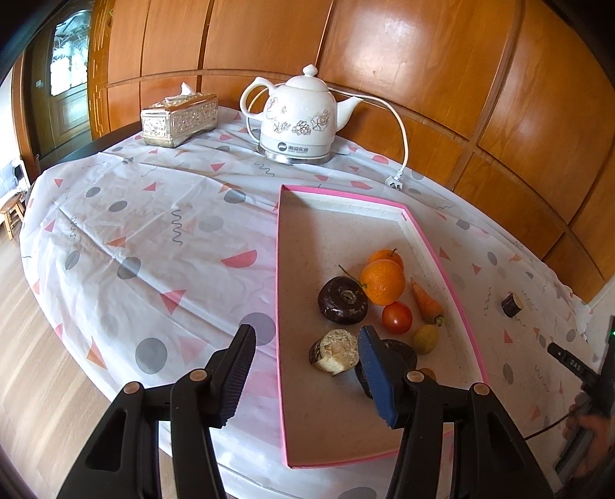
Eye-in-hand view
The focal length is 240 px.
What's the depth of the spot at pixel column 155, row 159 in this frame?
Somewhere near 362 millimetres.
Need depth of the spot at pixel column 408, row 104 from the camera.
That's 383 millimetres.
Along the viewing direction, how far away is the spot at pixel column 435, row 334?
Looks like 188 millimetres.
